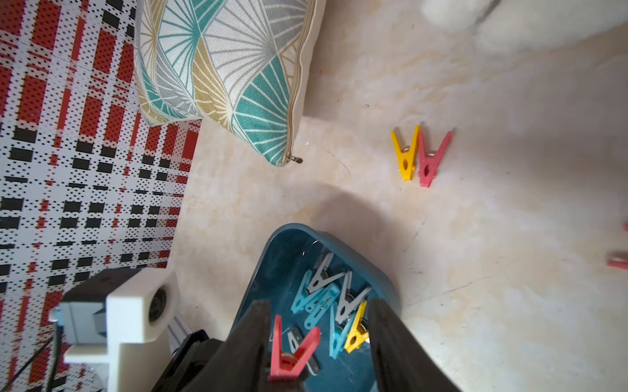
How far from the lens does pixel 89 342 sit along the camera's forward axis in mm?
118

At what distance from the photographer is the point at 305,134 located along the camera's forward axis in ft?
1.077

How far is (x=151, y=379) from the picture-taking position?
0.144m

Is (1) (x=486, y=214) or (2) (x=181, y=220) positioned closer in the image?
(1) (x=486, y=214)

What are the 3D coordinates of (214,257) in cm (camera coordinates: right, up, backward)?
(-19.4, -11.5, -42.1)

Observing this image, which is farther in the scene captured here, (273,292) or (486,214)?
(273,292)

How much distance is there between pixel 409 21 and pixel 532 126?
170mm

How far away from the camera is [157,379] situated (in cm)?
14.9

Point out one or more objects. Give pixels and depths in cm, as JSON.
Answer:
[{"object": "sorted pins", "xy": [340, 305], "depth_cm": 25.4}]

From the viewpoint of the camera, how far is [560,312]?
170 mm

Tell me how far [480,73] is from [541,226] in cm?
14.2

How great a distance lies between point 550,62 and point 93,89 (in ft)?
2.107

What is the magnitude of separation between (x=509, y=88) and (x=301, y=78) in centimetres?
19.6

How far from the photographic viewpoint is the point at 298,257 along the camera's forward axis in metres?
0.303

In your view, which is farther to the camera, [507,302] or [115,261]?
[115,261]

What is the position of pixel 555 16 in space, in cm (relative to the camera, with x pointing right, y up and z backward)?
(17.6, 12.1, -16.0)

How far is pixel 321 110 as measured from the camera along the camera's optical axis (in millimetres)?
316

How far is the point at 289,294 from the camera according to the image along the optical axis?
308 millimetres
